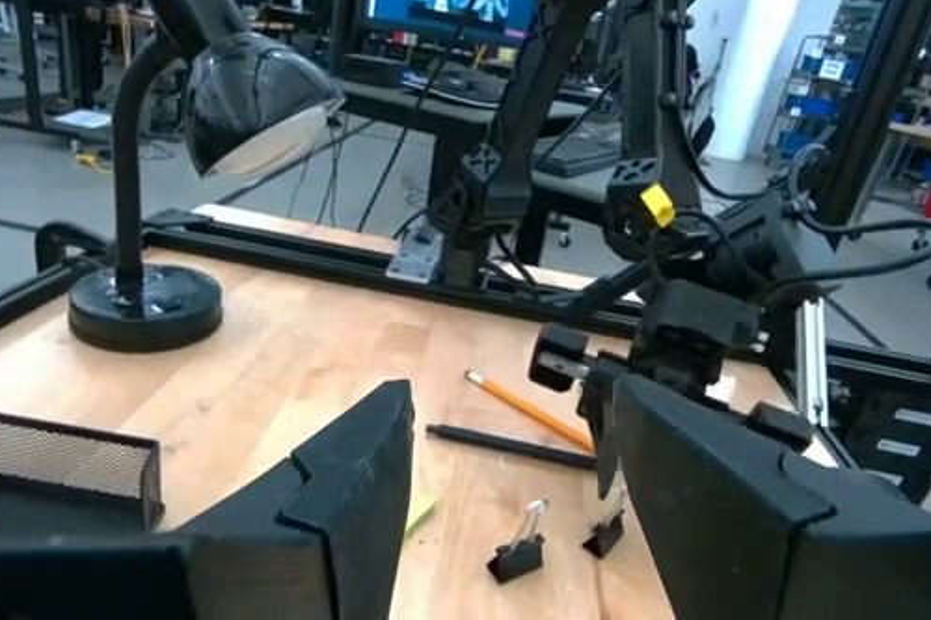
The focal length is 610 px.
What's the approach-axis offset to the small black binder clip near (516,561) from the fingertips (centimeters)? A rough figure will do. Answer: 19 centimeters
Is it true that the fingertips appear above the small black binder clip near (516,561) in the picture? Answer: yes
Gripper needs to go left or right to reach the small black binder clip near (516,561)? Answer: right
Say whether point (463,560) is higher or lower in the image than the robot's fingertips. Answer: lower
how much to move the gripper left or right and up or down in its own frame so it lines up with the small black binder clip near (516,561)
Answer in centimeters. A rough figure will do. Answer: right by 3 centimeters and down by 22 centimeters
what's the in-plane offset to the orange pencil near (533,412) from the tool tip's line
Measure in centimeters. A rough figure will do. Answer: right by 6 centimeters and down by 22 centimeters
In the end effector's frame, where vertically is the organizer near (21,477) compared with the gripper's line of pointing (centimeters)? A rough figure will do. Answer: down by 17 centimeters
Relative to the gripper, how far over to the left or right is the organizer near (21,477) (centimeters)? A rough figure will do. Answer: left by 26 centimeters
